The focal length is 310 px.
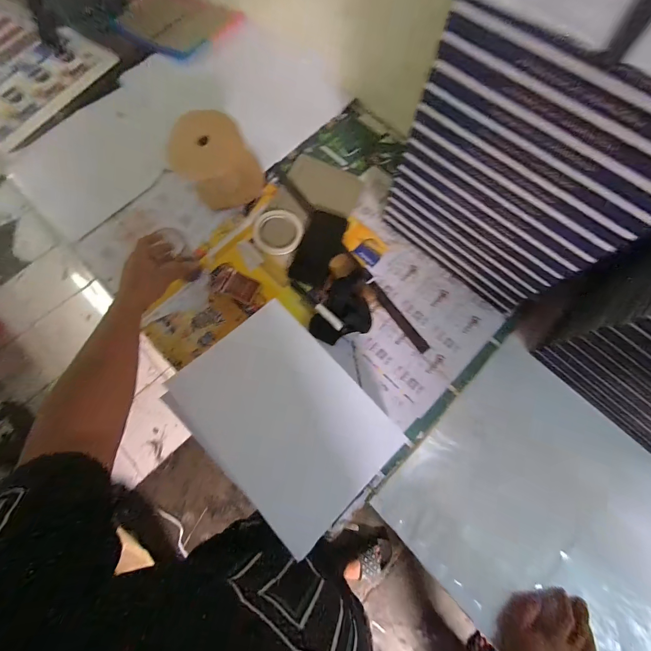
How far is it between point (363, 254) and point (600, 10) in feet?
1.412

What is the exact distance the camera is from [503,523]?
567mm

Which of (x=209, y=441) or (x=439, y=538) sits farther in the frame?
(x=439, y=538)

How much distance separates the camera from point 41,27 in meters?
0.766

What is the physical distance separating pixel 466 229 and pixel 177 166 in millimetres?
528

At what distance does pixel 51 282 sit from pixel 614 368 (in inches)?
81.94

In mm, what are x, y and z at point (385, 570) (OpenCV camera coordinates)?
(222, 906, 1154)

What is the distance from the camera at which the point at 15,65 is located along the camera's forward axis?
0.774 m

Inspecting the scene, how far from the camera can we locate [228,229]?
64.0cm

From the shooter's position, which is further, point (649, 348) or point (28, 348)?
point (28, 348)

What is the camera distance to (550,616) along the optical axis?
0.470 meters

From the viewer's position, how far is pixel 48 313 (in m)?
1.554

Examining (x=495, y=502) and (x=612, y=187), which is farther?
(x=495, y=502)

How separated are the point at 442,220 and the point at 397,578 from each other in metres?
1.278

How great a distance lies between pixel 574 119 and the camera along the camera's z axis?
0.304 meters

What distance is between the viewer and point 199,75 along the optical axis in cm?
74.4

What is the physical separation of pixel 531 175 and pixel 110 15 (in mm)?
1037

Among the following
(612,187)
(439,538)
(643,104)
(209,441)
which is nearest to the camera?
(643,104)

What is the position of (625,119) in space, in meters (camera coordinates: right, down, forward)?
(0.268, -0.184, 0.279)

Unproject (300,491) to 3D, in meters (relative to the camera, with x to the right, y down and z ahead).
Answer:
(-0.036, 0.235, 0.443)

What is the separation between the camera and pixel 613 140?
11.64 inches

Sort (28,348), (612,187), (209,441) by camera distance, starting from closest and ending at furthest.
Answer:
1. (612,187)
2. (209,441)
3. (28,348)

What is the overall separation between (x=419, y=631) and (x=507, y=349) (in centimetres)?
111.7
